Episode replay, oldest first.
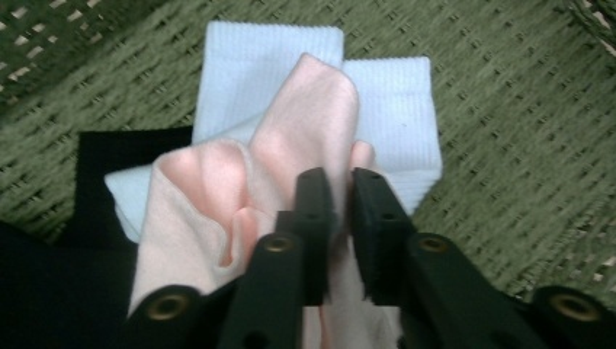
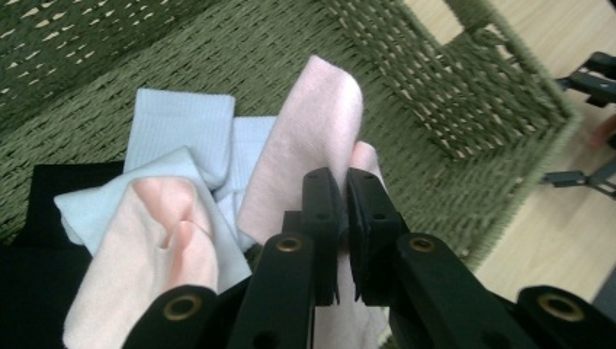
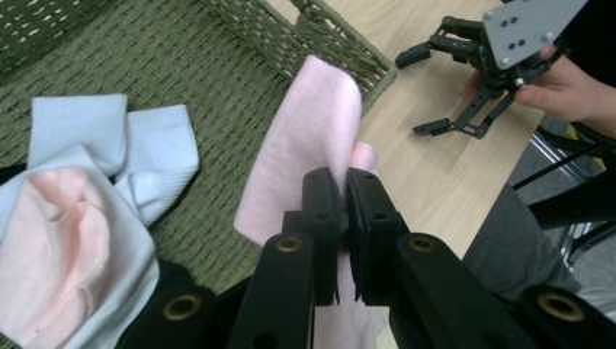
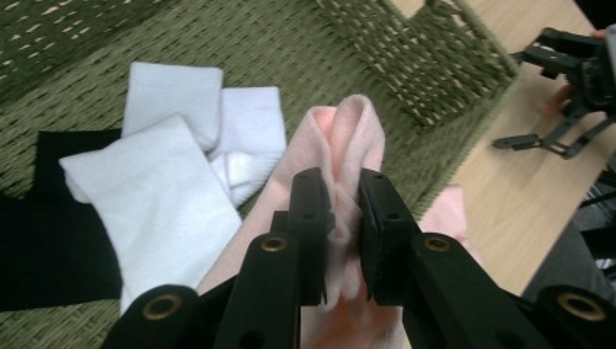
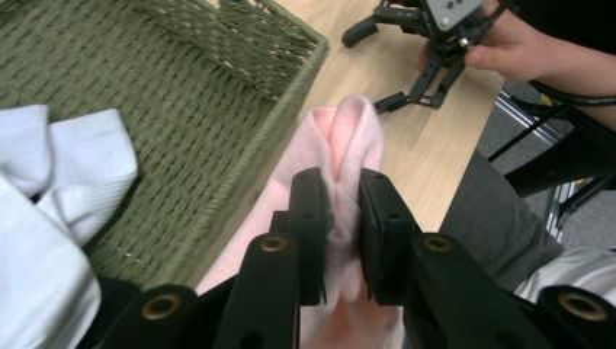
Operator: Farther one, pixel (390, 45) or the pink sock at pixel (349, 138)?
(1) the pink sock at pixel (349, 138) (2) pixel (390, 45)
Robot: 2
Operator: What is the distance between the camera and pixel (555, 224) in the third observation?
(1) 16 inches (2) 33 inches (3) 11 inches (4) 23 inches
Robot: 4
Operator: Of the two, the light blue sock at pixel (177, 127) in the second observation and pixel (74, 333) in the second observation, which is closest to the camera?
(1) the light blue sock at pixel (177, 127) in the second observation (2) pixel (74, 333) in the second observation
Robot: 2
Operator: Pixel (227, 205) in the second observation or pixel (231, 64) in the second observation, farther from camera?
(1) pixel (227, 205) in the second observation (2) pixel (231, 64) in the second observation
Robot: 2
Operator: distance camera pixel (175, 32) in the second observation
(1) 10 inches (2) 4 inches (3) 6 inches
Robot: 1
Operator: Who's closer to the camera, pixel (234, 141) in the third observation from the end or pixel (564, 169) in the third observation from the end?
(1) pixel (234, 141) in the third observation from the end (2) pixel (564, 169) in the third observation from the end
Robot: 1
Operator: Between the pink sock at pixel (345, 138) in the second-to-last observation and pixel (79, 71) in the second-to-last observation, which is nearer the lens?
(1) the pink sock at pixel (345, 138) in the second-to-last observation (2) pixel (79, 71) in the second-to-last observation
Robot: 1
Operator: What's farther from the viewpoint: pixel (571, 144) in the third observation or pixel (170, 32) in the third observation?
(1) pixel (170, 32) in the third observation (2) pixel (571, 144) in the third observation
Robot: 2
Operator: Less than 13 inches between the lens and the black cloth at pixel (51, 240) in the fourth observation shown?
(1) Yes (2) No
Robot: 1
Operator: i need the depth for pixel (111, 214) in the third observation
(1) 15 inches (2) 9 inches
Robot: 2
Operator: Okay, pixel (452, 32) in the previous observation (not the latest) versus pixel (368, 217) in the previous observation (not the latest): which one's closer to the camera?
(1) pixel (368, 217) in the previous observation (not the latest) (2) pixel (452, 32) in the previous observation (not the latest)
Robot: 1
